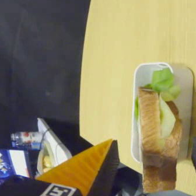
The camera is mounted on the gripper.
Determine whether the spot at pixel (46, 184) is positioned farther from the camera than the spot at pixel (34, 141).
nope
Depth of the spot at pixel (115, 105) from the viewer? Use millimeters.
374 mm
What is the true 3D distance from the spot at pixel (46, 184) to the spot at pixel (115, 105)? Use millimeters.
296 mm
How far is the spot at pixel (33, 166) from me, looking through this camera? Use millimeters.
1078 mm
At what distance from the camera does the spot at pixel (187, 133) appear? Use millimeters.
226 mm
